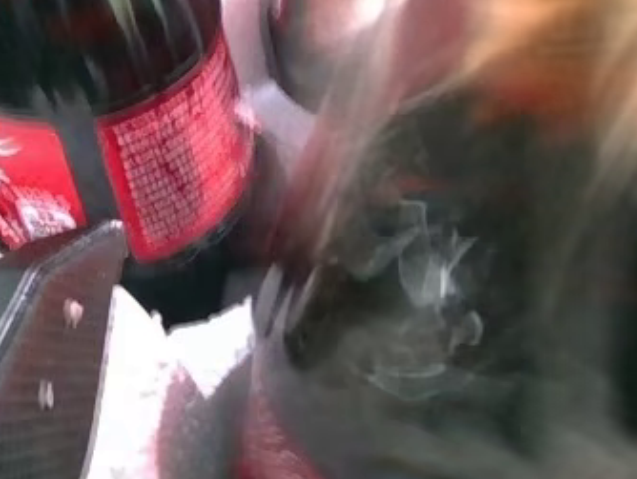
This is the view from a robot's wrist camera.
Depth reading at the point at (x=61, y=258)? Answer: approximately 8.0 centimetres
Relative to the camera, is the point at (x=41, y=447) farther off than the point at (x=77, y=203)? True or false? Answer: false
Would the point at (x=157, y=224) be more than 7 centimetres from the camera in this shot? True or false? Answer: true
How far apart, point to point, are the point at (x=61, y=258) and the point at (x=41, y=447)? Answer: approximately 2.0 centimetres
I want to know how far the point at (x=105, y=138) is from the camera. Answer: approximately 13.6 centimetres
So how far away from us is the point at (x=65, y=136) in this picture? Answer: approximately 13.4 centimetres
